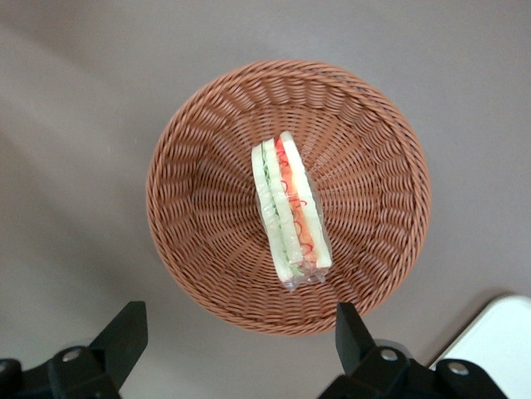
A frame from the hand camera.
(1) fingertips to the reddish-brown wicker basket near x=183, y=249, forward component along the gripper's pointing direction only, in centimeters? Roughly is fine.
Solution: Roughly 20 centimeters.
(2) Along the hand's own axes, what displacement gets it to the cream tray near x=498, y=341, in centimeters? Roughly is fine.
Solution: Right 30 centimeters, down 16 centimeters and forward 22 centimeters.
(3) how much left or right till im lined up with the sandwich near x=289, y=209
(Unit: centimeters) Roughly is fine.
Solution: Right 3 centimeters.
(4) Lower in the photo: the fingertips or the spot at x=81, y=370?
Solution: The spot at x=81, y=370.
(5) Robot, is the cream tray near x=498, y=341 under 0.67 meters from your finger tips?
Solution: Yes.
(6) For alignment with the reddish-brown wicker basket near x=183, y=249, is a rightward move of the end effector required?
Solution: No.
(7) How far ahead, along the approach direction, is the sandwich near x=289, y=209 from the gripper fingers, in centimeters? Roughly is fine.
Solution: Roughly 13 centimeters.
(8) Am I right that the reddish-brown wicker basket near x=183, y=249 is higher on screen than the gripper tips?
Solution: Yes.
